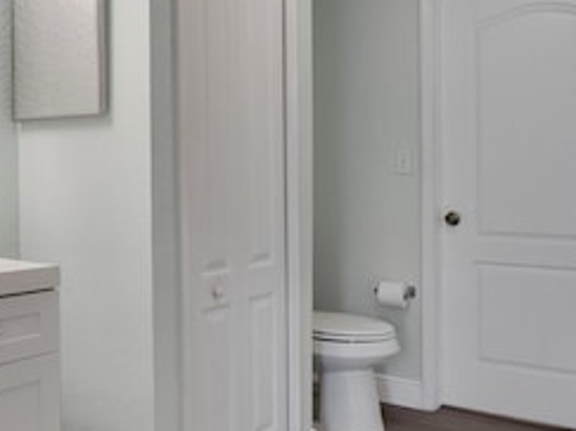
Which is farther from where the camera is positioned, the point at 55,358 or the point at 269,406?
the point at 269,406

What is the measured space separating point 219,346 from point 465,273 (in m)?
1.56

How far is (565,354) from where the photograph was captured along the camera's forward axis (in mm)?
3296

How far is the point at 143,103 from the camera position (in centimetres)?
197

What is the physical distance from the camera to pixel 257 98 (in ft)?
8.09

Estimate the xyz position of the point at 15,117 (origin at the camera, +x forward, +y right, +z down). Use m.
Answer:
(2.23, -0.86, -0.31)

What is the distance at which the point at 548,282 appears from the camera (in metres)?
3.31

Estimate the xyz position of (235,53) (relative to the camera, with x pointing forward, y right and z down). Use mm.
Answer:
(2342, -174, -525)

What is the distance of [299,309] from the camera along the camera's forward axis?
106 inches

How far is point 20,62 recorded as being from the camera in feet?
7.18

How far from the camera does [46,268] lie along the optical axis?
1.78m

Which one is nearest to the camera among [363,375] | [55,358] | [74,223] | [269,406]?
[55,358]

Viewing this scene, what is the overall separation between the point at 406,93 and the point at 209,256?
162 cm

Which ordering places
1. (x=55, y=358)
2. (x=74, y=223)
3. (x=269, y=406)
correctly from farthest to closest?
(x=269, y=406) → (x=74, y=223) → (x=55, y=358)

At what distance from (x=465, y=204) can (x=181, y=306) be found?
1.78 metres

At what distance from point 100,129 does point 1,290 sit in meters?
0.60

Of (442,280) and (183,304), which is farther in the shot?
(442,280)

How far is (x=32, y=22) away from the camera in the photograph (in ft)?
7.06

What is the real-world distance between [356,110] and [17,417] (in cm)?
236

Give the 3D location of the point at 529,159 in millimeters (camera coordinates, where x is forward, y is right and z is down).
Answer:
(3306, 1026, -249)

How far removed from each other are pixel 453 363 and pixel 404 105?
121cm

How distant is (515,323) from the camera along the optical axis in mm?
3388

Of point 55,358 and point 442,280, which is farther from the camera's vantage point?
point 442,280
